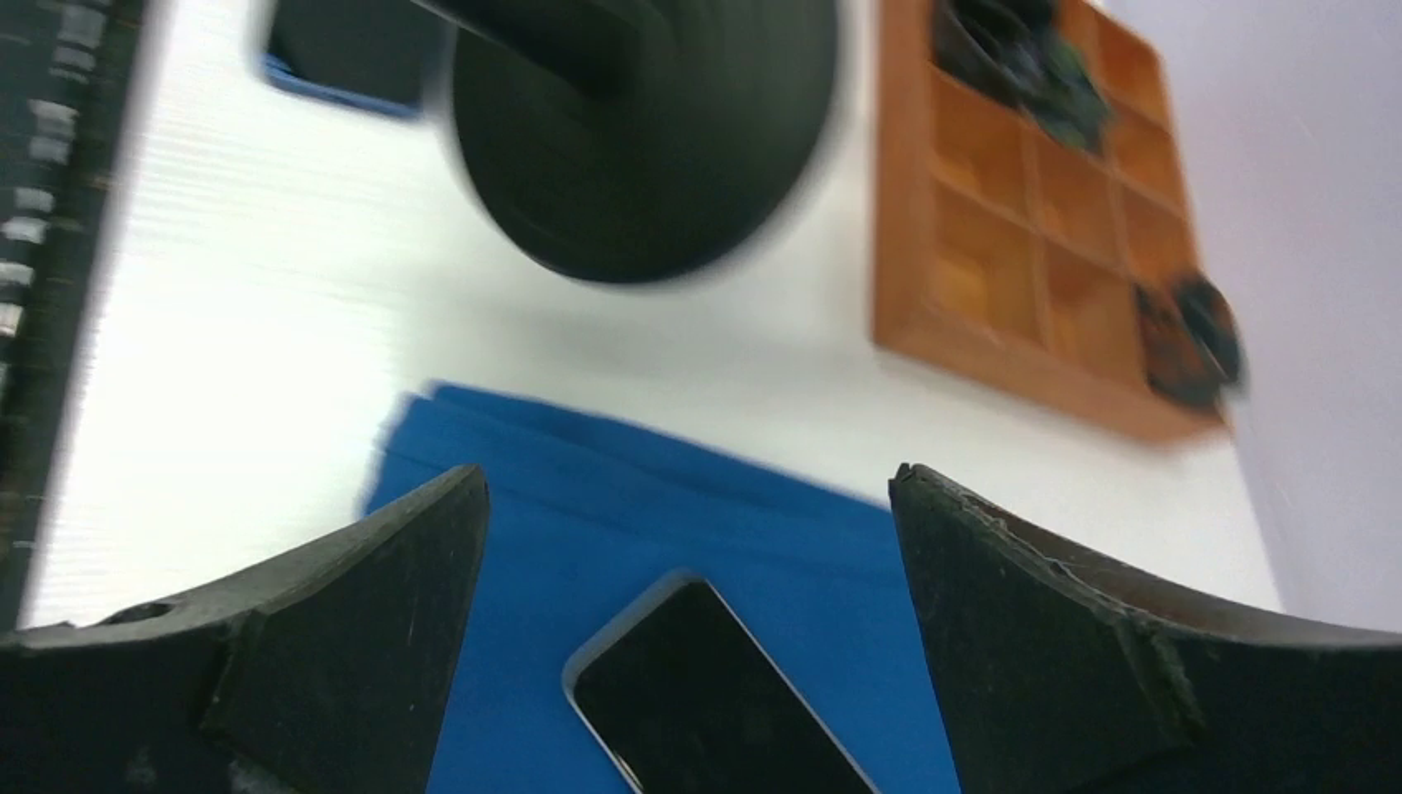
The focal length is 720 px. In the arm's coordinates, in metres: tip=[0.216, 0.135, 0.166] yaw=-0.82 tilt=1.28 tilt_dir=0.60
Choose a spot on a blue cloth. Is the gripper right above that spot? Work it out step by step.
Blue cloth: pixel (625, 505)
Going straight down, the gripper lands at: (525, 559)
Error right in the image ~ 0.037 m
Error up in the image ~ 0.024 m
Image right, in the arm's axes = (cos(yaw), sin(yaw)) = (cos(-0.82), sin(-0.82)) = (0.682, -0.731)
Image up, in the arm's axes = (-sin(yaw), cos(yaw)) = (0.731, 0.682)
Move = error right * image right + error up * image up = 0.037 * (0.682, -0.731) + 0.024 * (0.731, 0.682) = (0.043, -0.011) m
Goal = tip + move = (0.216, 0.135) + (0.043, -0.011) = (0.259, 0.124) m
Length of the move = sqrt(0.043**2 + (-0.011)**2) = 0.044 m
Lined up (within 0.02 m)? 0.044 >= 0.02, so no
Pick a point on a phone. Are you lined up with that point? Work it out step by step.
Phone: pixel (703, 723)
Going straight down, the gripper lands at: (525, 559)
Error right in the image ~ 0.074 m
Error up in the image ~ -0.057 m
Image right, in the arm's axes = (cos(yaw), sin(yaw)) = (cos(-0.82), sin(-0.82)) = (0.682, -0.731)
Image up, in the arm's axes = (-sin(yaw), cos(yaw)) = (0.731, 0.682)
Move = error right * image right + error up * image up = 0.074 * (0.682, -0.731) + (-0.057) * (0.731, 0.682) = (0.009, -0.093) m
Goal = tip + move = (0.216, 0.135) + (0.009, -0.093) = (0.225, 0.042) m
Length of the move = sqrt(0.009**2 + (-0.093)**2) = 0.093 m
Lined up (within 0.02 m)? 0.093 >= 0.02, so no
